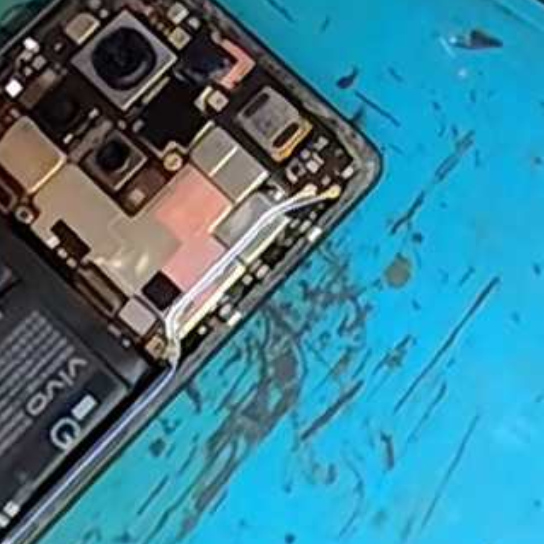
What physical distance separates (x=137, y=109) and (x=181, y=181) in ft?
0.06

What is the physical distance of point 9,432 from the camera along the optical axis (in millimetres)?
194

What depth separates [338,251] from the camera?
200 millimetres

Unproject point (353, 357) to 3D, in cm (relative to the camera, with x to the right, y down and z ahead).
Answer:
(1.6, 1.6, 19.8)

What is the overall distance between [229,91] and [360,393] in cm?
6.5

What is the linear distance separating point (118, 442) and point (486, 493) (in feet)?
0.23

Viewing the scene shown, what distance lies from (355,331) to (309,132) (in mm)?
40

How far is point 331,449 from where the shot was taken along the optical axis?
19.7cm

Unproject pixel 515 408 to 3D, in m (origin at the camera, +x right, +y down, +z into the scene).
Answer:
(0.046, 0.026, 0.193)

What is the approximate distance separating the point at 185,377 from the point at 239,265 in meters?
0.02

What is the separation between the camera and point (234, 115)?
0.657ft

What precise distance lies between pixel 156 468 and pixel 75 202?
0.05 m

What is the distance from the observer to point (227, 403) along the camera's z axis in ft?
0.66

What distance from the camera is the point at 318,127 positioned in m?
0.20

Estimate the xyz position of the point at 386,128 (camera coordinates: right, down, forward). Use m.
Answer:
(0.023, -0.029, 0.203)

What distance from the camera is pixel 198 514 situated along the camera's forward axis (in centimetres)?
19.7

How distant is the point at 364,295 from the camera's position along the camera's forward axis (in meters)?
0.20

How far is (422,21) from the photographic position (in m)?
0.20
